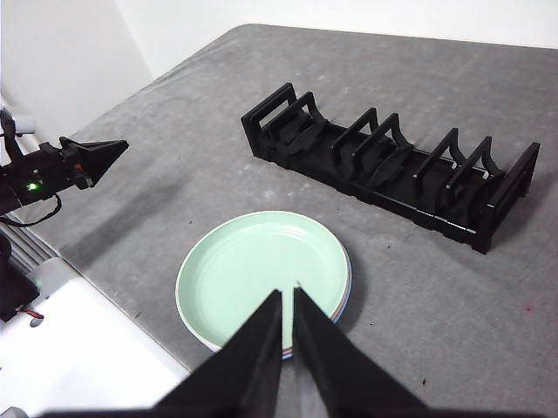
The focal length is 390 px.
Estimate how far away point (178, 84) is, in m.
0.963
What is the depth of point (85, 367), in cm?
46.9
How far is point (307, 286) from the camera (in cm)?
46.7
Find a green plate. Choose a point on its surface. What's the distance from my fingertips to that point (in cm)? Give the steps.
Where the fingertips would meet: pixel (289, 302), depth ≈ 12.3 cm
Green plate: pixel (245, 271), depth ≈ 50.2 cm
Forward = object depth − fingertip depth = 50.2 − 12.3 = 37.9 cm
Right of the fingertips ≈ -5.3 cm
Down from the fingertips ≈ 5.2 cm
Straight-line distance = √(forward² + right² + down²) = √(37.9² + (-5.3)² + 5.2²) = 38.6 cm
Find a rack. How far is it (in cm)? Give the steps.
Position in the image: (392, 170)
Edges: (246, 135), (518, 200)
Span in the image = √((518 − 246)² + (200 − 135)²) = 280 px
True span ≈ 40.6 cm
Distance = focal length × true span ÷ span in the image = 390 × 40.6 ÷ 280 = 56.5 cm
